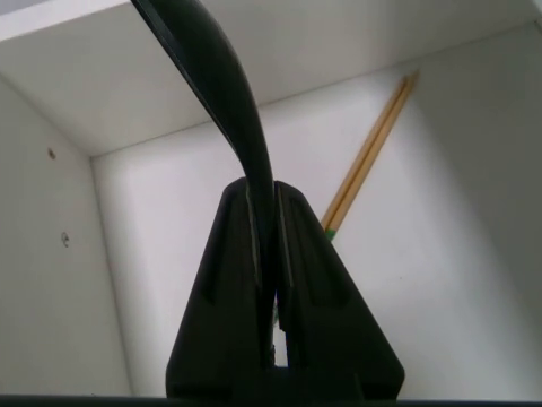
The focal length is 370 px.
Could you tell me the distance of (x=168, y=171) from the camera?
1.003ft

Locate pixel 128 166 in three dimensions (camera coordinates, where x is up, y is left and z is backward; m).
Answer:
(0.032, 0.124, -0.308)

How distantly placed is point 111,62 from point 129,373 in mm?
214

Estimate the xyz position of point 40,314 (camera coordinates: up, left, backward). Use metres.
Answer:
(-0.055, 0.115, -0.173)

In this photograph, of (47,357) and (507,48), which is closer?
(47,357)

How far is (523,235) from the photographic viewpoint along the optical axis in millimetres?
290

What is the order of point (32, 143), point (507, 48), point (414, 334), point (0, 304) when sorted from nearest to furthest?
point (0, 304)
point (32, 143)
point (414, 334)
point (507, 48)

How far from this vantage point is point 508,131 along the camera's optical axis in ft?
1.05

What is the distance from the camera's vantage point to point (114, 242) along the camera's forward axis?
28.8 centimetres

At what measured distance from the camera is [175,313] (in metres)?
0.27

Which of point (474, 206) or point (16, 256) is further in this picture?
point (474, 206)

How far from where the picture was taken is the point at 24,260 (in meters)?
0.17

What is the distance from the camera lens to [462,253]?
28.5 centimetres

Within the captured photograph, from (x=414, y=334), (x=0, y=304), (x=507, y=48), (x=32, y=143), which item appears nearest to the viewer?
(x=0, y=304)

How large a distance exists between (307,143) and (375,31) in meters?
0.10

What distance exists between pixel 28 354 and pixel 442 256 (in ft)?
0.88

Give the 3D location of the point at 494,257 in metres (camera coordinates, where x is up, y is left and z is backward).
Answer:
(-0.039, -0.160, -0.284)

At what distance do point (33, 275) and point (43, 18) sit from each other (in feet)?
0.46

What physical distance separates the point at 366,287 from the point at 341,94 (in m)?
0.16

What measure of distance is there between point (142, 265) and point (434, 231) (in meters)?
0.22

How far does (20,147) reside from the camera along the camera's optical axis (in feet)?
0.65

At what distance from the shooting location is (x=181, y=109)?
0.957 ft

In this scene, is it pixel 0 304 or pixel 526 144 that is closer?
pixel 0 304
